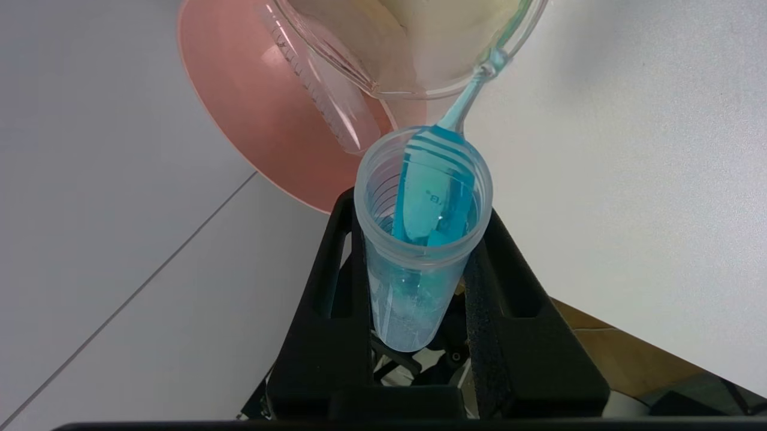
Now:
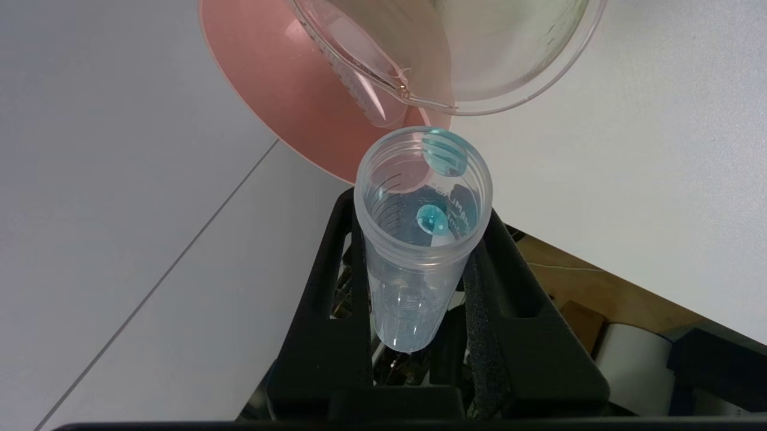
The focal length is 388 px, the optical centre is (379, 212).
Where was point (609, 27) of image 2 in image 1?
[568, 55]
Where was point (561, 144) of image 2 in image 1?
[530, 174]
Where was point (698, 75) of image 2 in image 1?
[651, 100]
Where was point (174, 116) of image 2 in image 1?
[142, 142]
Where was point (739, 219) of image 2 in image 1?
[702, 246]
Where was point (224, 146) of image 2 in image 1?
[193, 179]
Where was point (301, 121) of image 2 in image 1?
[274, 149]
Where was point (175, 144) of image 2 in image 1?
[140, 171]
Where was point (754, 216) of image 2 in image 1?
[715, 243]
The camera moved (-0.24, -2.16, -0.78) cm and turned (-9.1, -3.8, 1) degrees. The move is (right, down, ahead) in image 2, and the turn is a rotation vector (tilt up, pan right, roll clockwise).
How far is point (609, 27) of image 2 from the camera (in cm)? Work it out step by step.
Match in image 1: (568, 55)
Lens distortion: small
With the camera's turn undone = (568, 55) rotated by (9.1, 3.8, -1) degrees = (615, -34)
Parallax in y = -34 − 27 = -61 px
Pixels from centre = -34 − 212 = -246 px
Depth = (focal length × move down − pixels from centre × move ahead) ÷ parallax = (388 × (-2.16) − (-246) × (-0.78)) ÷ (-61) = (-838.08 − 191.88) ÷ (-61) = -1029.96 ÷ (-61) = 16.9 cm
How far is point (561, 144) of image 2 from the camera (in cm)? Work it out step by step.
Match in image 1: (530, 174)
Lens distortion: small
With the camera's turn undone = (530, 174) rotated by (9.1, 3.8, -1) degrees = (564, 105)
Parallax in y = 105 − 144 = -39 px
Pixels from centre = 105 − 212 = -107 px
Depth = (focal length × move down − pixels from centre × move ahead) ÷ parallax = (388 × (-2.16) − (-107) × (-0.78)) ÷ (-39) = (-838.08 − 83.46) ÷ (-39) = -921.54 ÷ (-39) = 23.6 cm
